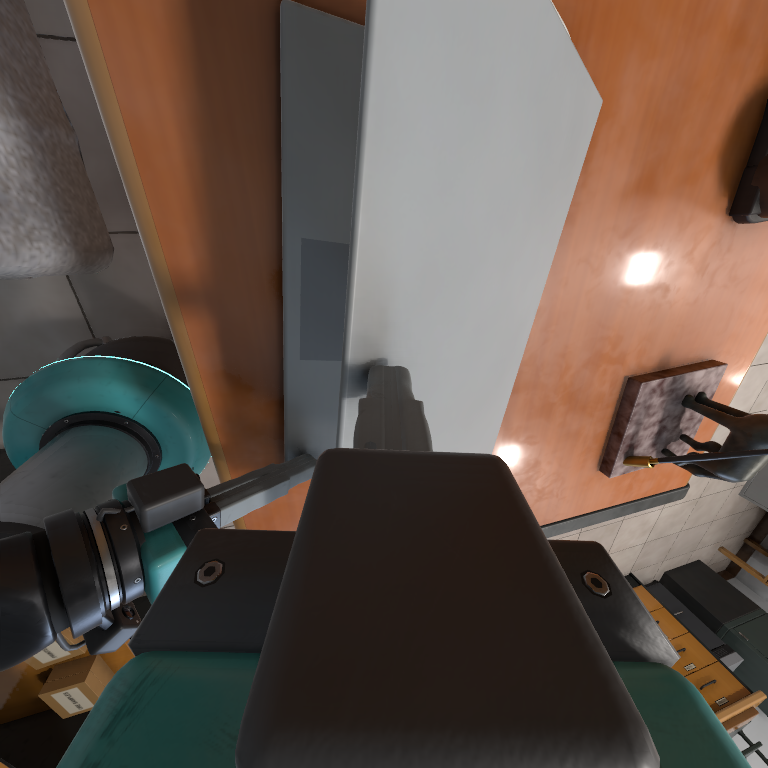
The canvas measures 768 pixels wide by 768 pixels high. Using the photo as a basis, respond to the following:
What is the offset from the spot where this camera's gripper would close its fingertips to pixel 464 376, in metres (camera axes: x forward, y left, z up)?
(0.080, -0.063, 0.004)

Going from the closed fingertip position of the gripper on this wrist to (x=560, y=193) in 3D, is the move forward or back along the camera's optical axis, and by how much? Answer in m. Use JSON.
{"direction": "forward", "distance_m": 0.082}

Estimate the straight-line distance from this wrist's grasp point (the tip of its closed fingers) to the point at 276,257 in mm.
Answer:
156

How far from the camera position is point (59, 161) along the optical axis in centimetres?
57.1

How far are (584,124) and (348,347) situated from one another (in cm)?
26.5

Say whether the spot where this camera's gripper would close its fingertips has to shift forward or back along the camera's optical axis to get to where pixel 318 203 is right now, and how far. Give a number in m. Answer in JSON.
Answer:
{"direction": "forward", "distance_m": 0.061}

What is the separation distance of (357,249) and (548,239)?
0.215 m

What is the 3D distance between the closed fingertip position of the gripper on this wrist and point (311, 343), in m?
0.128

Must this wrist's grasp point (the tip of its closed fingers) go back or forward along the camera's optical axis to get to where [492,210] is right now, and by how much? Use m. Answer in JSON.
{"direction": "forward", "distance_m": 0.023}

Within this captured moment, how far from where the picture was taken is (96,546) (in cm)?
17.1

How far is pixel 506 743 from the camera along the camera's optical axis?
22 mm

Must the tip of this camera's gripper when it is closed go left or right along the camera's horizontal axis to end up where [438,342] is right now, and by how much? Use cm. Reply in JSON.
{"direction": "right", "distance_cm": 3.4}

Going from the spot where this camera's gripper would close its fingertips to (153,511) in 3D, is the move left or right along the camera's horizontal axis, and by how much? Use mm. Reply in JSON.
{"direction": "left", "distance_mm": 144}

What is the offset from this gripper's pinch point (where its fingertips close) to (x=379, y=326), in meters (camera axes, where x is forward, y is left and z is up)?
(-0.010, 0.005, 0.027)

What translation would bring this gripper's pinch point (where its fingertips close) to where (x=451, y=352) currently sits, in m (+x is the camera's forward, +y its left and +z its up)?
(0.051, -0.046, 0.020)

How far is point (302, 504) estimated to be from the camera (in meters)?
0.360

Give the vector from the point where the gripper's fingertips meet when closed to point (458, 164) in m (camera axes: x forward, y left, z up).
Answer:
(-0.012, -0.036, 0.110)

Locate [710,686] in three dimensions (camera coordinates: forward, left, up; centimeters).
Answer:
(186.2, -198.8, -184.2)

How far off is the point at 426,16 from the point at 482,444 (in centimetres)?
31.9

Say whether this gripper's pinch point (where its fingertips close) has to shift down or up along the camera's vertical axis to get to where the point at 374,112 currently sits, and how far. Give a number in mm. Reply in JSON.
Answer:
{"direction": "up", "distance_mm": 100}
